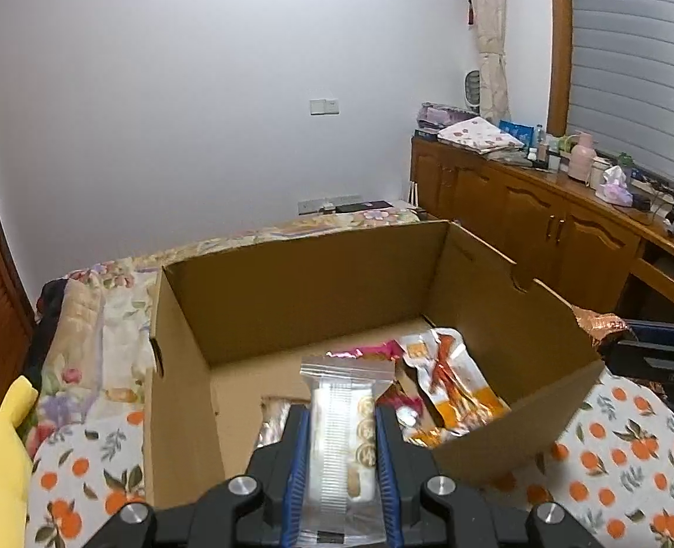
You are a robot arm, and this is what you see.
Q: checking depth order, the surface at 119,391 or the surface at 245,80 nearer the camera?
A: The surface at 119,391
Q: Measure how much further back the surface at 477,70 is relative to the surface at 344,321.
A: 1.57 meters
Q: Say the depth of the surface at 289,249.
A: 0.34 meters
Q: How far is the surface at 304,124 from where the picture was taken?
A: 1.93 meters
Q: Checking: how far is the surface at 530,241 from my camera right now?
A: 1.49 meters
